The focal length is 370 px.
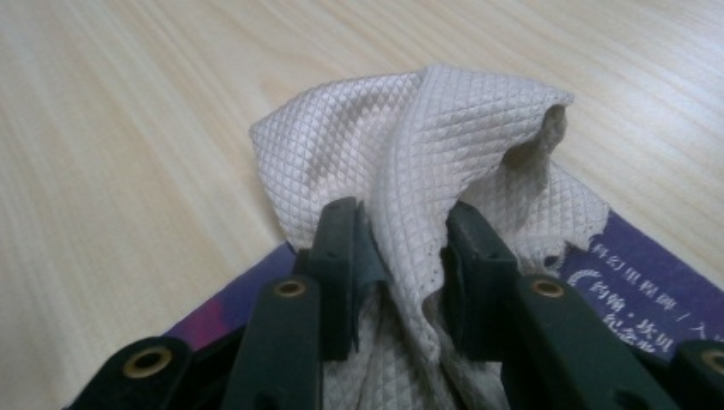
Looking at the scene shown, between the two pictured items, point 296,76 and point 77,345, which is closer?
point 77,345

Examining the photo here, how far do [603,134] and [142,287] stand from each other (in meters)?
0.175

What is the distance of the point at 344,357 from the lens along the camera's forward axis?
0.224ft

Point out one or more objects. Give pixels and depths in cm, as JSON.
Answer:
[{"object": "white waffle-weave cloth", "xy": [410, 146], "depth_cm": 8.7}]

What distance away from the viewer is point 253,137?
10.6cm

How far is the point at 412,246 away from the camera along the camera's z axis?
75 mm

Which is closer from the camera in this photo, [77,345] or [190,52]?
[77,345]

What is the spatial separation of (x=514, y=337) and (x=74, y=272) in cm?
13.4

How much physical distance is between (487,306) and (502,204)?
0.120 feet

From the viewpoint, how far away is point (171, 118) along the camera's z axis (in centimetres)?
15.2

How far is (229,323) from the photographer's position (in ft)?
0.296

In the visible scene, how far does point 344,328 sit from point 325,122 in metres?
0.055

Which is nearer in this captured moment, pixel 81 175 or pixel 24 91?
pixel 81 175

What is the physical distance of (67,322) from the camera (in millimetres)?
114

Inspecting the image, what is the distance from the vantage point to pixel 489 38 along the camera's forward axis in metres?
0.170

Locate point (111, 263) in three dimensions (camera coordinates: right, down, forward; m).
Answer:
(-0.083, 0.020, 0.123)

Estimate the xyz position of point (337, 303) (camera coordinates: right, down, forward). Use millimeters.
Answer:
(-4, 18, 68)

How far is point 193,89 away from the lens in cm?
15.9
